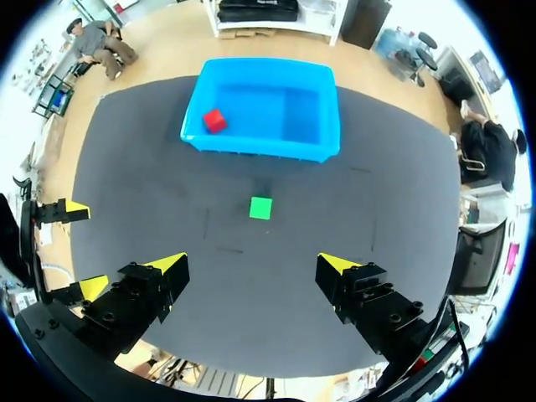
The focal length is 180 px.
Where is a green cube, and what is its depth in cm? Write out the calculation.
Position in the image: (261, 205)
Opposite edges: (259, 219), (261, 197)
Size in the image = sqrt((261 - 259)^2 + (219 - 197)^2) = 22 px
Physical size: about 3.2 cm
Distance from the camera = focal length * physical size / size in the image = 180 * 3.2 / 22 = 26.2 cm
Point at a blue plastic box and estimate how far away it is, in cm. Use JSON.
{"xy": [278, 105], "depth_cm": 29.7}
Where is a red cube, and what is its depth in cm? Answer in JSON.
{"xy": [214, 121], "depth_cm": 26.9}
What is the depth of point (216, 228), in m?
0.286
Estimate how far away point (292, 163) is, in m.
0.289
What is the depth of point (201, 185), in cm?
29.5
